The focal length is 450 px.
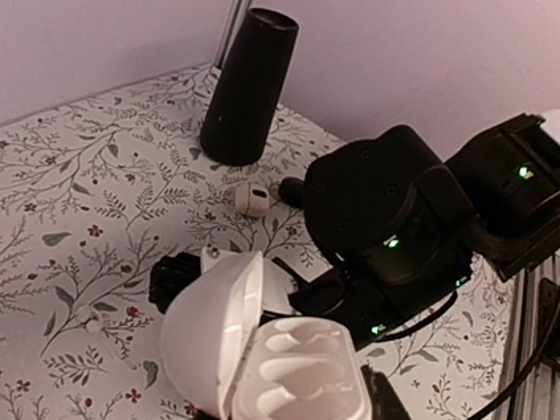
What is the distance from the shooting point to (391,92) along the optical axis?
2.565ft

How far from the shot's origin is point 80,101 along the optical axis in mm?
638

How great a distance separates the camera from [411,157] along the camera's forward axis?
204mm

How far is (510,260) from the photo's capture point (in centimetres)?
23.4

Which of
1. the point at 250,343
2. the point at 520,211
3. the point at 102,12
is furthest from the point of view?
the point at 102,12

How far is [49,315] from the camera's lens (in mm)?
369

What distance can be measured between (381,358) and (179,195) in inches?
12.18

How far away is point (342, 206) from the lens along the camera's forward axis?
0.212 metres

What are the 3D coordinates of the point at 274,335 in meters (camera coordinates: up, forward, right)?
(-0.027, 0.094, -0.001)

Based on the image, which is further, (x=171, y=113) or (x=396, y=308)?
(x=171, y=113)

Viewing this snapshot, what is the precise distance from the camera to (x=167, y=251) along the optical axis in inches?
18.93

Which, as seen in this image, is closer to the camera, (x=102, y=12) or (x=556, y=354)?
(x=556, y=354)

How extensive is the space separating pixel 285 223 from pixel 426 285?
1.115ft

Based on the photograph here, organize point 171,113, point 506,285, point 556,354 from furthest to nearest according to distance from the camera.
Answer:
1. point 171,113
2. point 506,285
3. point 556,354

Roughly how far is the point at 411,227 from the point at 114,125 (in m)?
0.534

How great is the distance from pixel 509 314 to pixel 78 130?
0.660 metres

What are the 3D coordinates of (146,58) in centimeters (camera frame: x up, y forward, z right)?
(25.6, 72.6, -23.3)

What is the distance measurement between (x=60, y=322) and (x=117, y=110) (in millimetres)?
385

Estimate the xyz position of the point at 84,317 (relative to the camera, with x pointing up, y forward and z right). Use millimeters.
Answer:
(-101, 381, -178)

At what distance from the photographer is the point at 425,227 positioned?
0.212 m

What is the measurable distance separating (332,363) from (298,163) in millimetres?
627

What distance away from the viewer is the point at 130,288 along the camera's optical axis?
0.428m

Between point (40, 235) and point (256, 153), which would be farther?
point (256, 153)
